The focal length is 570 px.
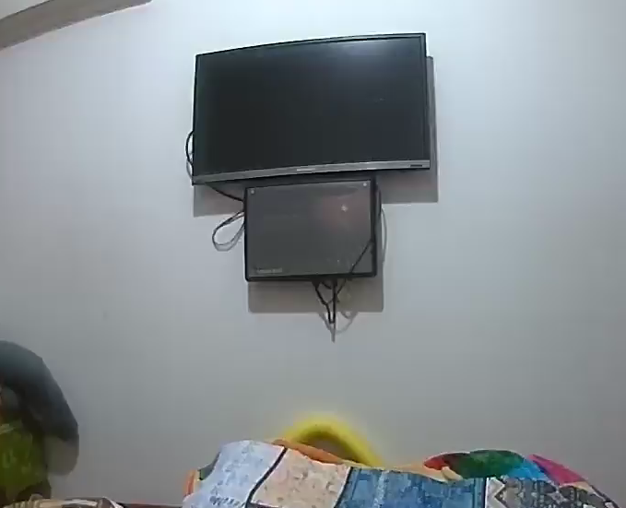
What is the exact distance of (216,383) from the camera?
1788 millimetres

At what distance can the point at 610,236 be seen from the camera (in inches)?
62.62

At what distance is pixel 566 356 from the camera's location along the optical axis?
1598 millimetres

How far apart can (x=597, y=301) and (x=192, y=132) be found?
55.19 inches

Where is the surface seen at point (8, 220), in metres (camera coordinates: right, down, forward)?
(-1.169, -0.179, 1.978)

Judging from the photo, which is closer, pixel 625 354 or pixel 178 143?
pixel 625 354

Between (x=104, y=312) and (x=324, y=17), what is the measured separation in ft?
3.997

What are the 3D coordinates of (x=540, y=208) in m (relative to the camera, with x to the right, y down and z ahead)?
(0.680, -0.156, 1.636)

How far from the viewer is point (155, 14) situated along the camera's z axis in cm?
191.3

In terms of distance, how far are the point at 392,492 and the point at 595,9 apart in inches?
65.11

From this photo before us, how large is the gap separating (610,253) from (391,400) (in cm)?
82.7

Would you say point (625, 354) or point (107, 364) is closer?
point (625, 354)

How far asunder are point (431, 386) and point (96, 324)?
3.772 ft

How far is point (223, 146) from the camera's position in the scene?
5.736 ft

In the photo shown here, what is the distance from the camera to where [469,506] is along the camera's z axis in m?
0.891

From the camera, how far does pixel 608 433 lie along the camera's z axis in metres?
1.559

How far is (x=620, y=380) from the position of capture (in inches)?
61.49

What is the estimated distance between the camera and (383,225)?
5.636ft

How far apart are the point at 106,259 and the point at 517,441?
4.870 feet

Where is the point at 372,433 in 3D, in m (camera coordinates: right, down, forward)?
(0.178, 0.553, 1.694)
